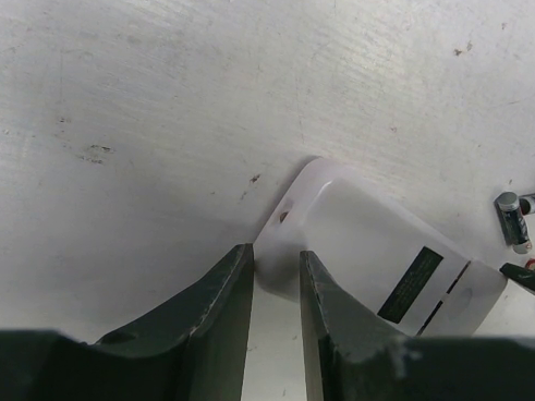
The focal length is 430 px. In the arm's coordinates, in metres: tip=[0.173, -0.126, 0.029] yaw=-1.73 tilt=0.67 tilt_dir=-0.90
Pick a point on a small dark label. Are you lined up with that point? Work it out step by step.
Small dark label: at (426, 263)
Where the gripper would land if lowered vertically: (272, 255)
Offset right in the image ≈ 0.071 m
Offset up in the image ≈ -0.020 m
Image right, in the arm's axes = (cos(yaw), sin(yaw)) = (cos(-1.73), sin(-1.73)) = (-0.159, -0.987)
Image up, in the arm's axes = (-sin(yaw), cos(yaw)) = (0.987, -0.159)
Move = offset right · image right + offset up · image up = 0.071 · (-0.159, -0.987) + (-0.020) · (0.987, -0.159) = (-0.031, -0.067) m
Goal = tip + move = (0.173, -0.126) + (-0.031, -0.067) = (0.142, -0.193) m
Length of the move = √((-0.031)² + (-0.067)²) = 0.074 m
Lined up (within 0.02 m)? 0.074 ≥ 0.02, so no
